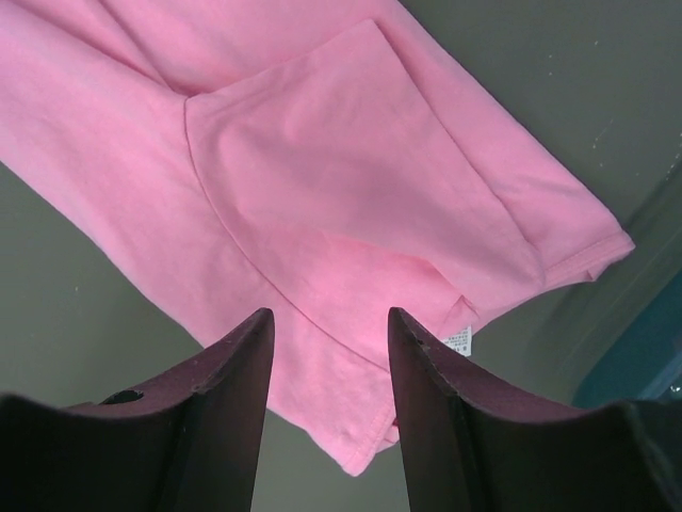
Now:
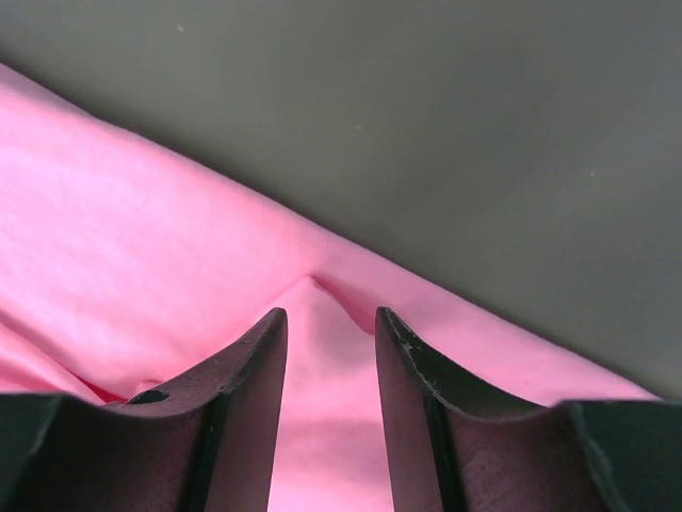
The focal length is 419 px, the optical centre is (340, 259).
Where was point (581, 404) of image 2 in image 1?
on the gripper
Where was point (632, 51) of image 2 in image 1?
out of view
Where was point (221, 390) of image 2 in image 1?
on the gripper
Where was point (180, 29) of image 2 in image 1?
out of view
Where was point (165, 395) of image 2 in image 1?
on the gripper
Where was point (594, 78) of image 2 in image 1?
out of view
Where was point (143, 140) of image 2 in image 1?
out of view
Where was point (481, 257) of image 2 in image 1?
out of view
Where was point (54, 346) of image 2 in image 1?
out of view
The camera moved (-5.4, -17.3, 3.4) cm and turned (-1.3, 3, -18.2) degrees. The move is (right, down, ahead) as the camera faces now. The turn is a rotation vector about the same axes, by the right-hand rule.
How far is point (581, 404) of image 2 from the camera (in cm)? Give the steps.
Match in image 1: it moves with the camera, so can't triangulate
Depth by eye ≈ 3.4 cm
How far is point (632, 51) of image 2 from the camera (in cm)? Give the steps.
Match in image 1: out of view, so can't triangulate
Depth by eye ≈ 15.0 cm
